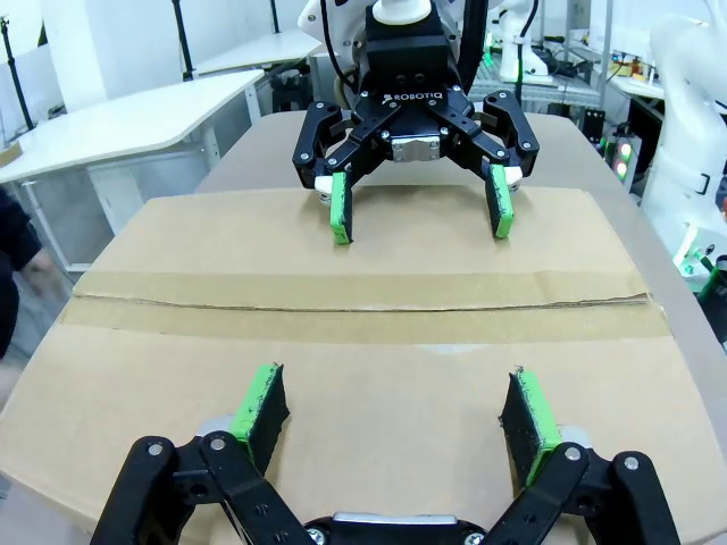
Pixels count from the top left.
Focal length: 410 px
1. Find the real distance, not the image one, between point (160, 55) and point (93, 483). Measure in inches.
The vector from point (160, 55) to point (93, 483) has a length of 84.5 inches.
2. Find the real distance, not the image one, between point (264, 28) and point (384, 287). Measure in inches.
The vector from point (264, 28) to point (384, 287) has a length of 115.0 inches.
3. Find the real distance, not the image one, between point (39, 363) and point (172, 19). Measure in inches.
The vector from point (39, 363) to point (172, 19) has a length of 85.9 inches.
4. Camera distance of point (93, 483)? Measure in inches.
Measured from the camera, point (93, 483) is 4.9 inches away.
